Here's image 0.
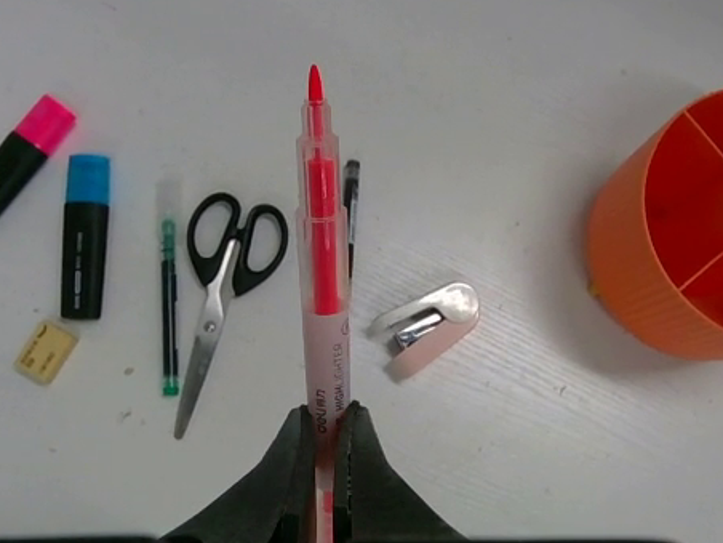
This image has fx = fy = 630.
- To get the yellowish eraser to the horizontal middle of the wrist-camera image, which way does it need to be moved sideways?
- right
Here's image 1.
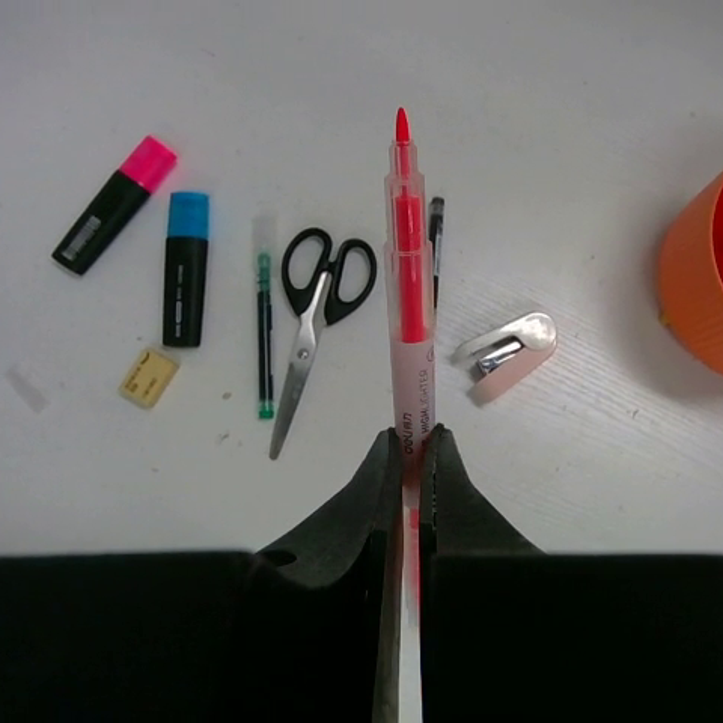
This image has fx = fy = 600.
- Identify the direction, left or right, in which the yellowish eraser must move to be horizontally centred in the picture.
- right
